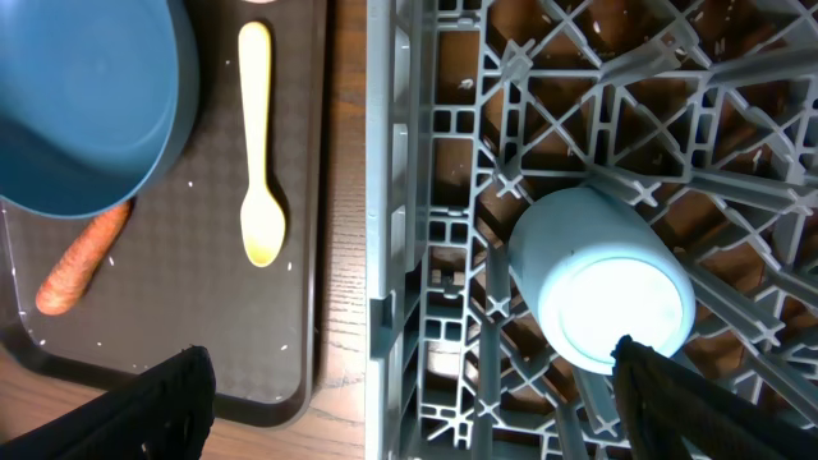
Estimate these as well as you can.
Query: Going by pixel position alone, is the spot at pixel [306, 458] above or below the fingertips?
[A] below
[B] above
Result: A
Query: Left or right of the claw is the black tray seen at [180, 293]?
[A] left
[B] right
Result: A
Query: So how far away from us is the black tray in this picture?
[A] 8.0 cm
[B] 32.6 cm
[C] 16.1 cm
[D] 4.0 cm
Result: B
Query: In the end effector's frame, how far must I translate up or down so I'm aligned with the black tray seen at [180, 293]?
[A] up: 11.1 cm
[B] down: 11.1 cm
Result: B
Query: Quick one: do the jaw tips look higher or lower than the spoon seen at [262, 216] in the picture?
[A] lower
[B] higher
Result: A
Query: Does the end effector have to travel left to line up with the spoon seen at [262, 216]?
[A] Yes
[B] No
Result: A
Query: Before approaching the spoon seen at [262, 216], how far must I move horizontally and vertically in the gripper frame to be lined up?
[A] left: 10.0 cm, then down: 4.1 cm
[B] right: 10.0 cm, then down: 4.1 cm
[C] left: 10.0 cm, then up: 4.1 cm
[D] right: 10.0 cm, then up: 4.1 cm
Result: A
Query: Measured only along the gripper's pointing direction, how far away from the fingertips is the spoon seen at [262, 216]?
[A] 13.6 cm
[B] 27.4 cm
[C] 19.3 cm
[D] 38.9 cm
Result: C
